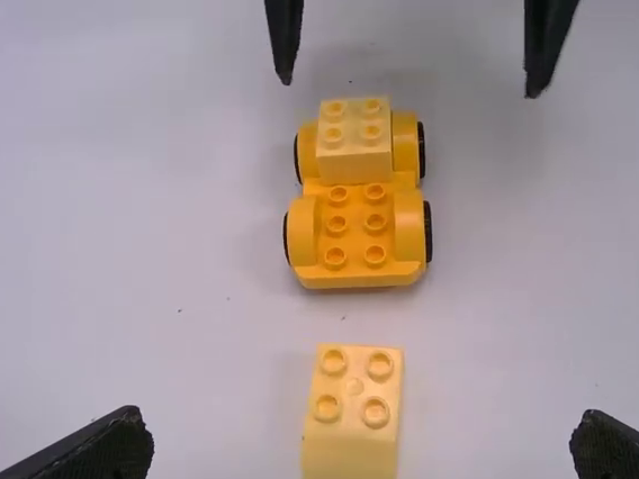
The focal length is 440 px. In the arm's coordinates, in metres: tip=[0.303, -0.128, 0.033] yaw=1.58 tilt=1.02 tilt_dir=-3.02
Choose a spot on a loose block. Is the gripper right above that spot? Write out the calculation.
Loose block: pixel (352, 444)
Where the gripper would land: (392, 470)
Offset right in the image: about -0.013 m
Offset up in the image: about 0.007 m
Image right, in the arm's axes = (cos(yaw), sin(yaw)) = (cos(1.58), sin(1.58)) = (-0.009, 1.000)
Image up, in the arm's axes = (-sin(yaw), cos(yaw)) = (-1.000, -0.009)
Move = offset right * image right + offset up * image up = -0.013 * (-0.009, 1.000) + 0.007 * (-1.000, -0.009) = (-0.007, -0.013) m
New position = tip + move = (0.303, -0.128) + (-0.007, -0.013) = (0.296, -0.141) m
Distance to move = sqrt((-0.007)^2 + (-0.013)^2) = 0.015 m
Lined up (within 0.02 m)? 0.015 < 0.02, so yes
